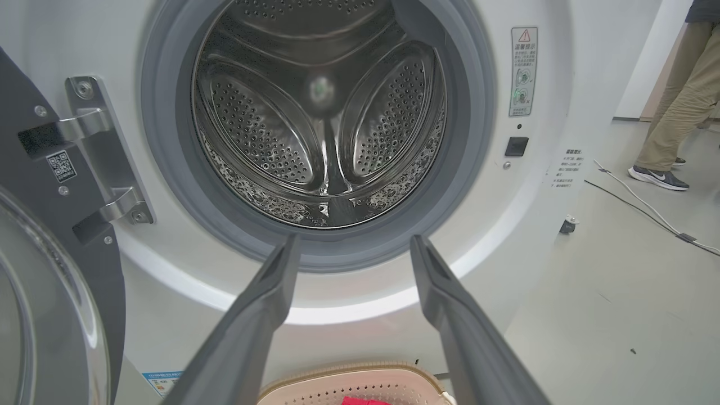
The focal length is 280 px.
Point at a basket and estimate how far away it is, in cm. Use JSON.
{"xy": [396, 383], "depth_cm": 36.2}
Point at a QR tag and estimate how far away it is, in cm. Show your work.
Location: (58, 159)
Edge pixels: (55, 153), (68, 179)
Apparent size = sqrt((68 - 55)^2 + (179 - 153)^2) = 29 px
Real size: about 1.8 cm
Depth = focal length * real size / apparent size = 280 * 1.8 / 29 = 17.4 cm
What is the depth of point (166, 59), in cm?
18.5
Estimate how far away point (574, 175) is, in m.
0.267
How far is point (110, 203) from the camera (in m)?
0.205
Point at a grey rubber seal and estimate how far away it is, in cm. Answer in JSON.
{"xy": [346, 249], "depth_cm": 30.9}
